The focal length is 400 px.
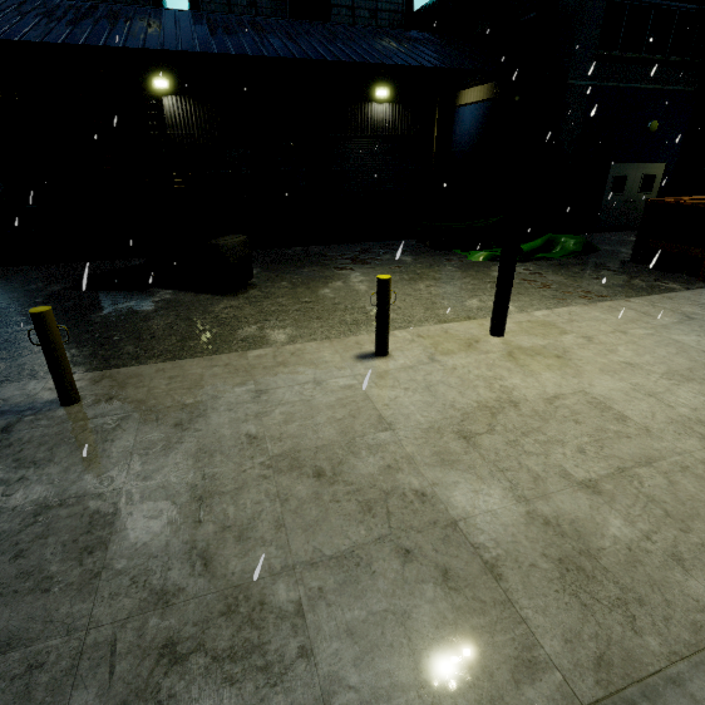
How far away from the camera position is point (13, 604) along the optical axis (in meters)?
2.67

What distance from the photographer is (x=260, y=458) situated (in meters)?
3.94

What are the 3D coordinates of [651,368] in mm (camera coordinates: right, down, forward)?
(4112, 208, 5605)

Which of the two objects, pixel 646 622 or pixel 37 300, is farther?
pixel 37 300

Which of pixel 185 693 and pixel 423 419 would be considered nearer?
pixel 185 693

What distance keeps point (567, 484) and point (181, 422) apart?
3921 mm

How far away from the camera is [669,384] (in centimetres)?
521

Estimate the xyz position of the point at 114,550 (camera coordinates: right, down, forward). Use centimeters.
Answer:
(-178, 147, 303)

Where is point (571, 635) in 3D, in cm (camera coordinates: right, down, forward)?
(133, 171, 254)

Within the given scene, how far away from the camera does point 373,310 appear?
812cm

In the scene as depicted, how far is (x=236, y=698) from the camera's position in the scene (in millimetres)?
2236

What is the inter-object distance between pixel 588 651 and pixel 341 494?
1.90 metres

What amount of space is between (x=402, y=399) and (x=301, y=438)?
1.35 metres

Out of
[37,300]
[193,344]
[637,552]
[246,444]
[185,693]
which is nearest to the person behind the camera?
[185,693]

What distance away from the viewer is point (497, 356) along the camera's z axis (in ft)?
19.4

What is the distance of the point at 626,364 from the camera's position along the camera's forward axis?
5.70 m

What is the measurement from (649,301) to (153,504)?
30.4 ft

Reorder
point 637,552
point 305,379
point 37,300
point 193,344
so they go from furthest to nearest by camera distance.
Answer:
point 37,300 → point 193,344 → point 305,379 → point 637,552

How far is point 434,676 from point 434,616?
1.08ft

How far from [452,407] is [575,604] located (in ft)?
7.50

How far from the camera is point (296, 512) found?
3357 millimetres

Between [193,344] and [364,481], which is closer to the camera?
[364,481]

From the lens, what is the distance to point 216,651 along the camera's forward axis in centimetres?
244
